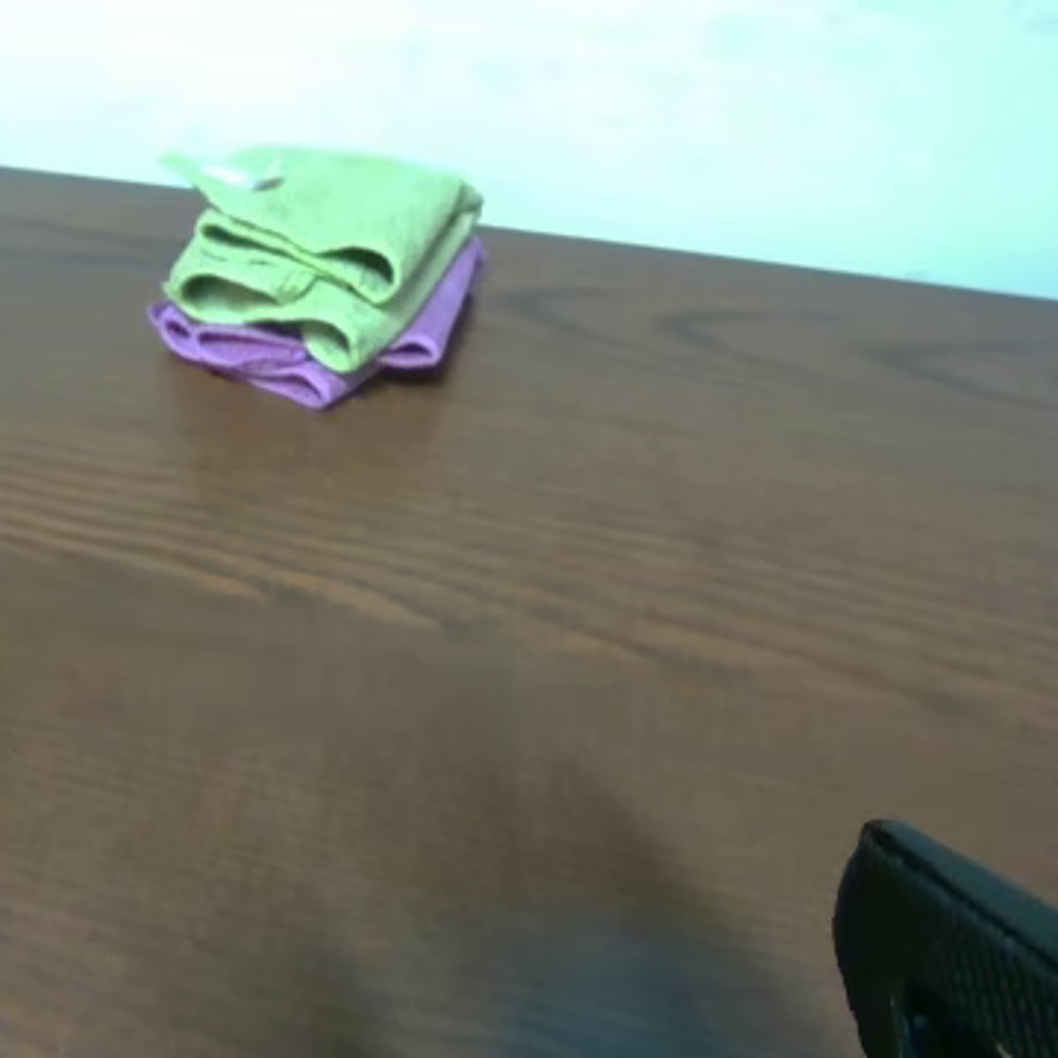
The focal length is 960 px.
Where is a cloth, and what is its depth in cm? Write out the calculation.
Pixel: (324, 245)
Endpoints: (188, 244), (442, 274)
Size in the image = √((442 - 188)² + (274 - 244)²) = 256 px
Actual size ≈ 11.7 cm
Distance = focal length · actual size / size in the image = 960 · 11.7 / 256 = 43.9 cm
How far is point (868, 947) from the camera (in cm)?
9.0
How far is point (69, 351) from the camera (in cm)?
46.0
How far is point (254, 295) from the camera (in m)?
0.421
